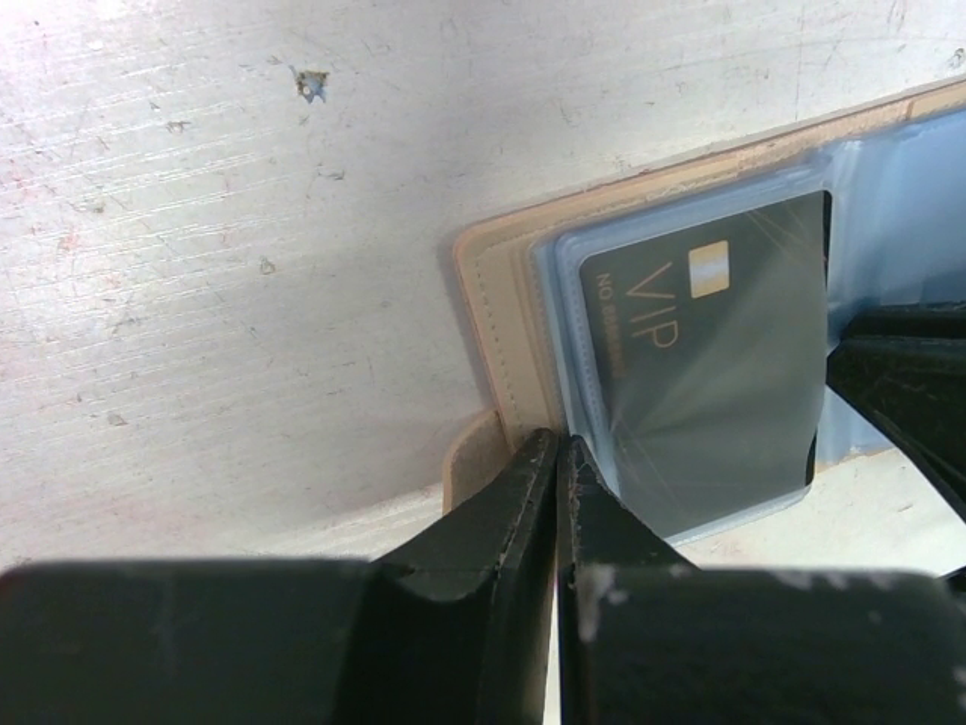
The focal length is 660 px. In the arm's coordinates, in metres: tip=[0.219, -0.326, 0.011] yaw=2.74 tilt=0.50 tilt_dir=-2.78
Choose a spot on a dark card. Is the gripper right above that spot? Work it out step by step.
Dark card: at (704, 295)
Going straight down, the gripper lands at: (549, 431)
Error right in the picture ~ 0.032 m
Error up in the picture ~ 0.034 m
Picture right, in the arm's axes = (cos(yaw), sin(yaw)) = (cos(2.74), sin(2.74)) = (-0.920, 0.391)
Picture up, in the arm's axes = (-sin(yaw), cos(yaw)) = (-0.391, -0.920)
Move = error right * picture right + error up * picture up = 0.032 * (-0.920, 0.391) + 0.034 * (-0.391, -0.920) = (-0.043, -0.019) m
New position = tip + move = (0.219, -0.326) + (-0.043, -0.019) = (0.176, -0.345) m
Distance to move = sqrt((-0.043)**2 + (-0.019)**2) = 0.047 m
Lined up (within 0.02 m)? 0.047 >= 0.02, so no
